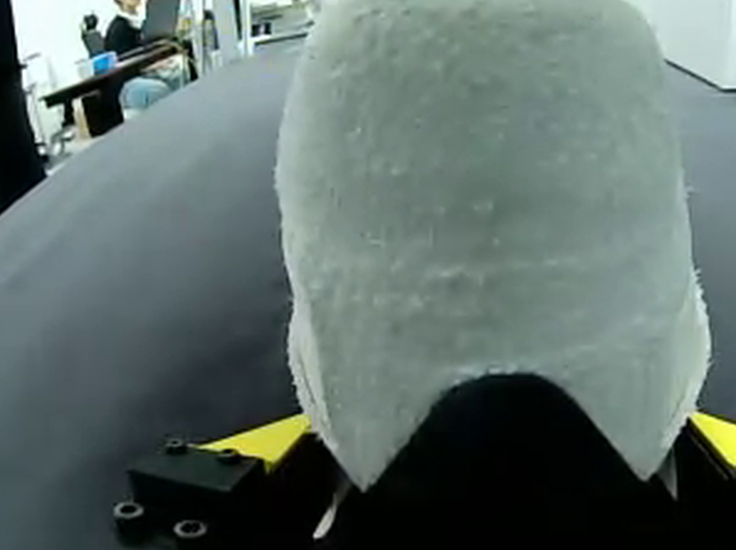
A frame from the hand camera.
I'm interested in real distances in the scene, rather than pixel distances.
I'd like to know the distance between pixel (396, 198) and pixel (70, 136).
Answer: Looks like 565.3cm.
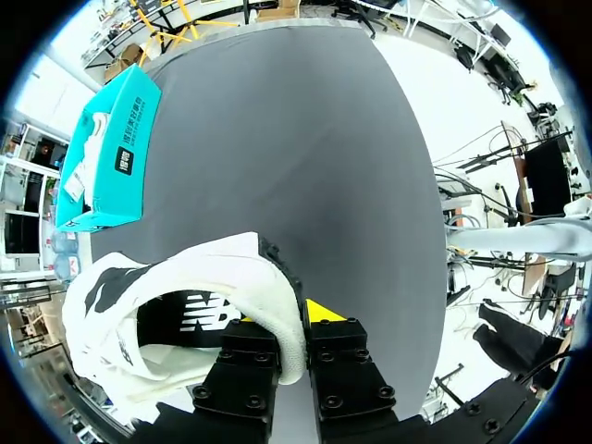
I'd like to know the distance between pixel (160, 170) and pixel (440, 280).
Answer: Looks like 69.0cm.
